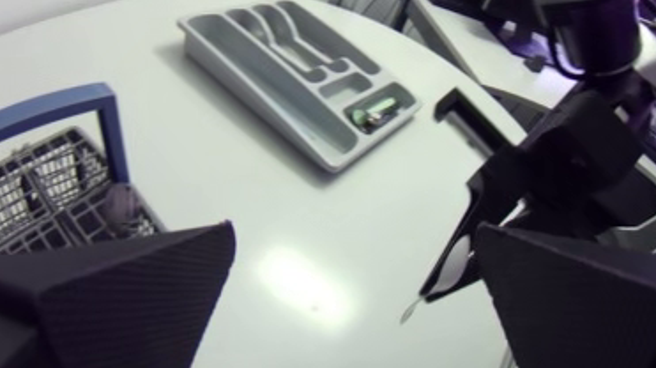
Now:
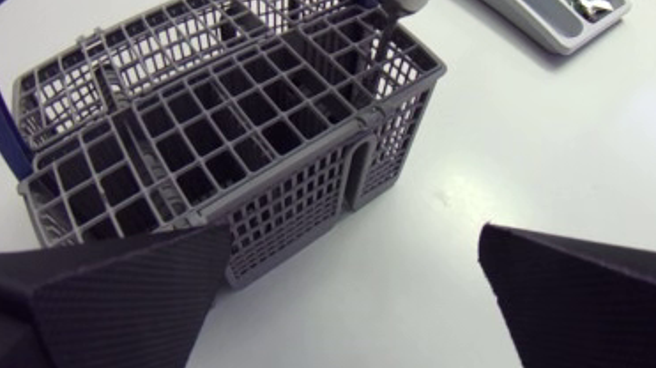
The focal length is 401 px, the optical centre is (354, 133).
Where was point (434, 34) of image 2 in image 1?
[209, 161]
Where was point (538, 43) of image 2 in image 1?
[310, 160]
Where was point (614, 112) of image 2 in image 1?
[383, 220]
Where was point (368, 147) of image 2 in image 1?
hidden
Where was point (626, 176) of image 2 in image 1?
[389, 281]
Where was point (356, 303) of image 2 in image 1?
out of view
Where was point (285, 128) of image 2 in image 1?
hidden
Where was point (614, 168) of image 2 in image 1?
[376, 276]
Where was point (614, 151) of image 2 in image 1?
[377, 259]
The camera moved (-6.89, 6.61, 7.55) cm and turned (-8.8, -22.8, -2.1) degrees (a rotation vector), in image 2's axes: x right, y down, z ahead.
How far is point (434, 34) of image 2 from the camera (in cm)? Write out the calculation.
Same point in image 1: (209, 161)
Lens distortion: too large to triangulate
Depth ≈ 43.1 cm
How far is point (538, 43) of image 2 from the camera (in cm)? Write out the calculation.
Same point in image 1: (310, 160)
Lens distortion: too large to triangulate
Depth ≈ 44.7 cm
